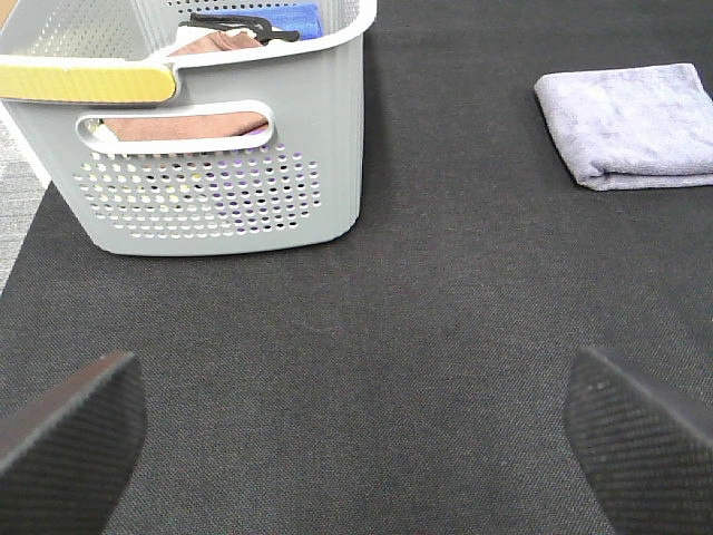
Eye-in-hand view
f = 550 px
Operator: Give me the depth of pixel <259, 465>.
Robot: About 34.1 centimetres from the camera.
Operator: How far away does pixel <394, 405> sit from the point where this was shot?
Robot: It's about 36.3 centimetres away.
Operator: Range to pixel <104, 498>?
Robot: Approximately 9.6 centimetres.
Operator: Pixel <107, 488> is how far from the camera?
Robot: Approximately 9.7 centimetres.
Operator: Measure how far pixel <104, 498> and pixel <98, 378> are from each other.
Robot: 2.1 centimetres or so.
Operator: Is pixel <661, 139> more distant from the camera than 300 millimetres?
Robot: yep
